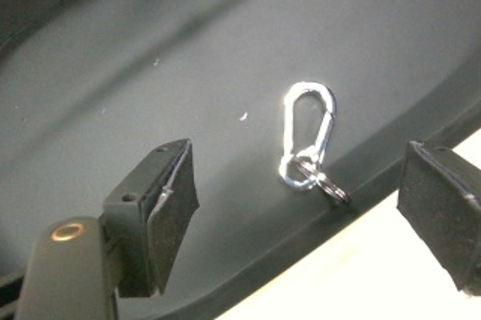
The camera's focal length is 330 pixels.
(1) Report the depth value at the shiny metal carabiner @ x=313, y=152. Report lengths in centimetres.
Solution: 14.9 centimetres
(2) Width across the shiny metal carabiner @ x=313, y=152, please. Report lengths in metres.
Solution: 0.020 metres
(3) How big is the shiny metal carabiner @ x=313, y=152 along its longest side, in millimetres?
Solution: 49 millimetres
